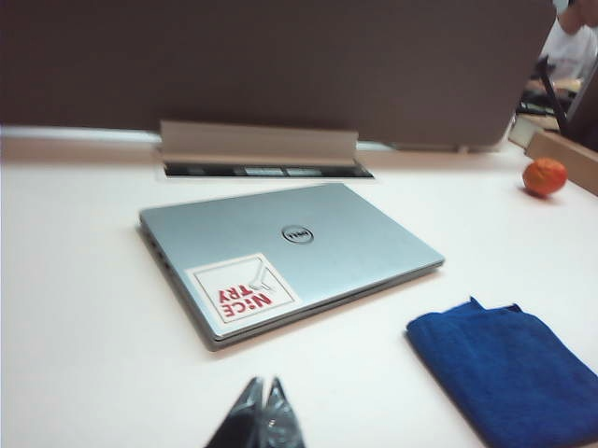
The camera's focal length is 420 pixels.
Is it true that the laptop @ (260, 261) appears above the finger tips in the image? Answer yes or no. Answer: Yes.
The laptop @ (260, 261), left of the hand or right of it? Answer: Left.
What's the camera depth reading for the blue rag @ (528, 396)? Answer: 0.39 m.
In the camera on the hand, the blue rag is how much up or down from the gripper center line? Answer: Down by 0.24 m.
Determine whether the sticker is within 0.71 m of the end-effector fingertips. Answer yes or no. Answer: Yes.
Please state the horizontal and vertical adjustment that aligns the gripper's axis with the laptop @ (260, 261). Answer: Left by 0.05 m / down by 0.19 m.
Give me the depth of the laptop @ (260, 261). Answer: 0.48 m.
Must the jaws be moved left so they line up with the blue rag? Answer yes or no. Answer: No.
